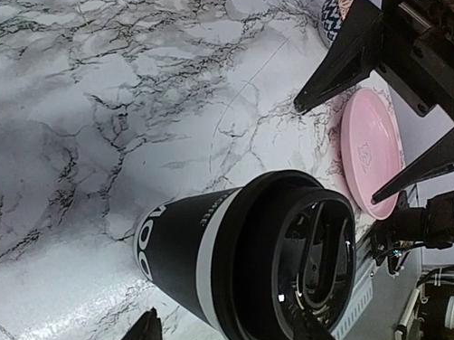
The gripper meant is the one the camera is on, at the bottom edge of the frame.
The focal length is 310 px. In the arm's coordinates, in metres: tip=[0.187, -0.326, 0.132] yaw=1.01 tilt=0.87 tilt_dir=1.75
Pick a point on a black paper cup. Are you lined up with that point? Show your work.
Black paper cup: pixel (186, 257)
Where the gripper would land if it went straight down: (200, 313)
Offset right in the image ≈ 0.009 m (as if seen from straight overhead; perspective puts the point's pixel left of the landing spot)
Offset up in the image ≈ 0.018 m
Image right, in the arm's axes = (cos(yaw), sin(yaw)) = (cos(1.01), sin(1.01)) = (0.532, 0.847)
Image up, in the arm's axes = (-sin(yaw), cos(yaw)) = (-0.847, 0.532)
Move = offset right * image right + offset up * image up = 0.009 * (0.532, 0.847) + 0.018 * (-0.847, 0.532) = (-0.010, 0.017) m
Goal = tip + move = (0.187, -0.326) + (-0.010, 0.017) = (0.177, -0.309) m
Distance to move = sqrt((-0.010)^2 + 0.017^2) = 0.01972 m
Lined up (within 0.02 m)? 0.01972 < 0.02, so yes
